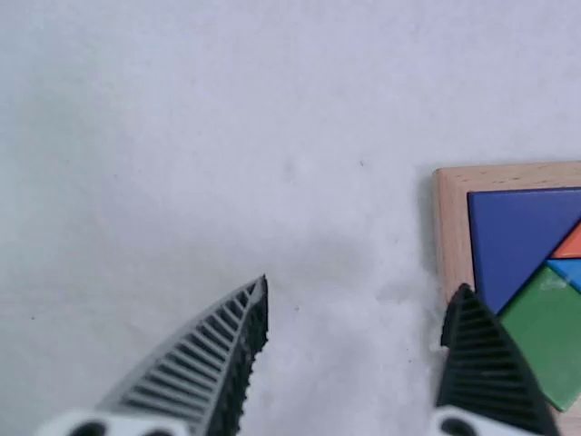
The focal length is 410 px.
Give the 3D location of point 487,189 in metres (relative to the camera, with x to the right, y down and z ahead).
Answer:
(0.072, -0.012, 0.153)

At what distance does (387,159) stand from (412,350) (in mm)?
74

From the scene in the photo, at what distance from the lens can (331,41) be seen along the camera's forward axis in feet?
0.559

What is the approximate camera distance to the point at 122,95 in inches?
6.95

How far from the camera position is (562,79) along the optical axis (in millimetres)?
159

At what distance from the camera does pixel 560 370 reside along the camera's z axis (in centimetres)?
14.1

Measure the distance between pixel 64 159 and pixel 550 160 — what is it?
0.644 feet

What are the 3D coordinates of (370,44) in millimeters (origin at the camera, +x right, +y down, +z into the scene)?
(32, -73, 169)

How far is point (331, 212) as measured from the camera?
0.162 m

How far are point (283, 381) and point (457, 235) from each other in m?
0.085

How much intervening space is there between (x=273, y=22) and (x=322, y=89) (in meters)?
0.037

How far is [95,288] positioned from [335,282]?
0.097m

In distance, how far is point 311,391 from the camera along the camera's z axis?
0.511 ft

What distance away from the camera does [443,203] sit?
0.154 metres

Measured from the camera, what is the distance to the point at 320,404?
155 millimetres

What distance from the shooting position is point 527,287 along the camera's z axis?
0.145 m

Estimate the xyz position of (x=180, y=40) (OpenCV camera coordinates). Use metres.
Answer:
(-0.048, -0.078, 0.177)

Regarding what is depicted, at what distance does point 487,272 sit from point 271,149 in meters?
0.094
